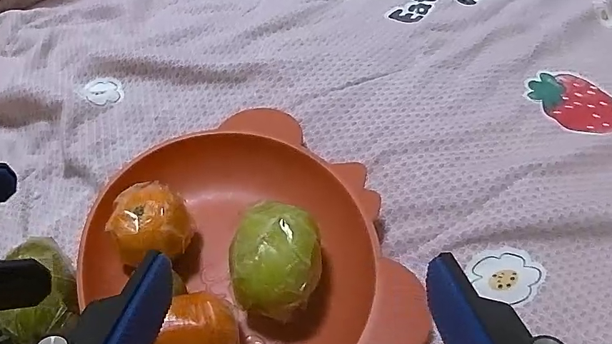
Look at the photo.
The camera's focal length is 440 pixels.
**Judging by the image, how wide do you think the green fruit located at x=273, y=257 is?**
1.5 in

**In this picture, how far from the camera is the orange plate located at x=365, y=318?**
6.2 in

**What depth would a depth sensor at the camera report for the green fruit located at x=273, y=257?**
6.5 in

